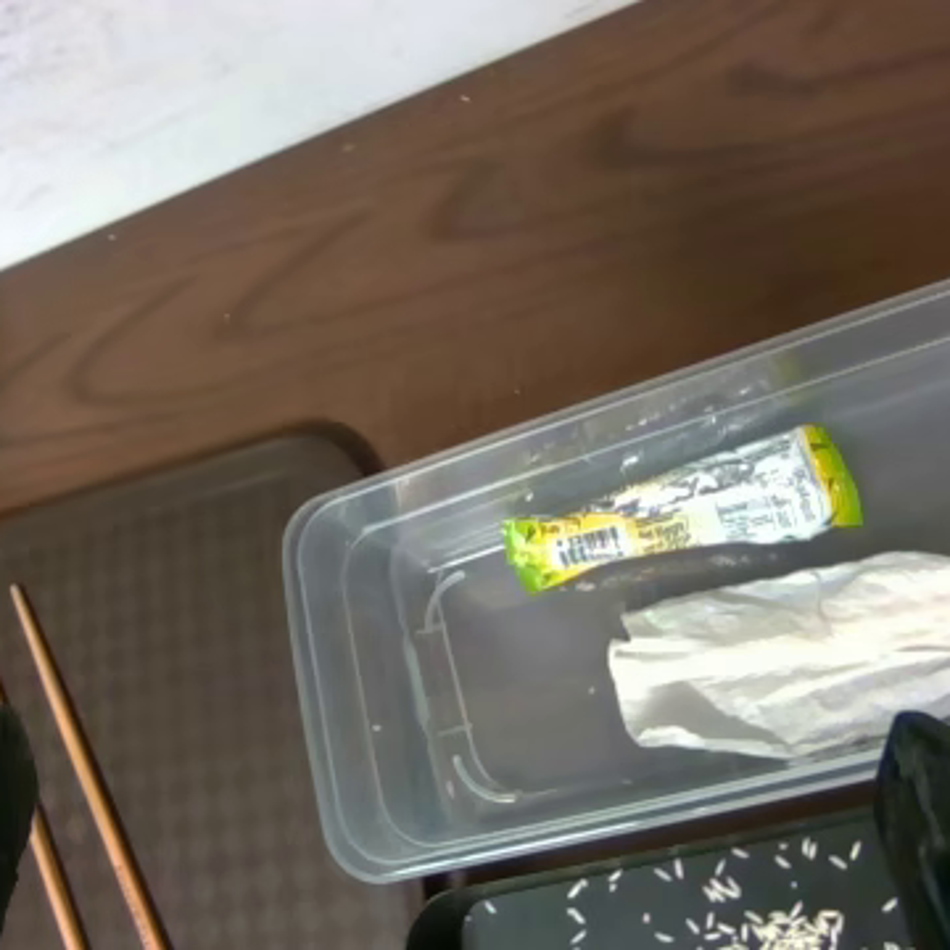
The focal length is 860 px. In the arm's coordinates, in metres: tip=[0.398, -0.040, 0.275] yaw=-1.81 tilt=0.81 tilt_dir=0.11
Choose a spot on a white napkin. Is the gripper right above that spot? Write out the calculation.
White napkin: pixel (771, 668)
Spot straight below the gripper: (679, 767)
Error right in the picture ≈ 0.039 m
Error up in the picture ≈ 0.036 m
Picture right, in the arm's axes = (cos(yaw), sin(yaw)) = (cos(-1.81), sin(-1.81)) = (-0.237, -0.972)
Picture up, in the arm's axes = (-sin(yaw), cos(yaw)) = (0.972, -0.237)
Move = error right × picture right + error up × picture up = 0.039 × (-0.237, -0.972) + 0.036 × (0.972, -0.237) = (0.026, -0.046) m
New position = tip + move = (0.398, -0.040) + (0.026, -0.046) = (0.424, -0.086) m
Length of the move = √(0.026² + (-0.046)²) = 0.053 m
Lined up (within 0.02 m)? 0.053 ≥ 0.02, so no
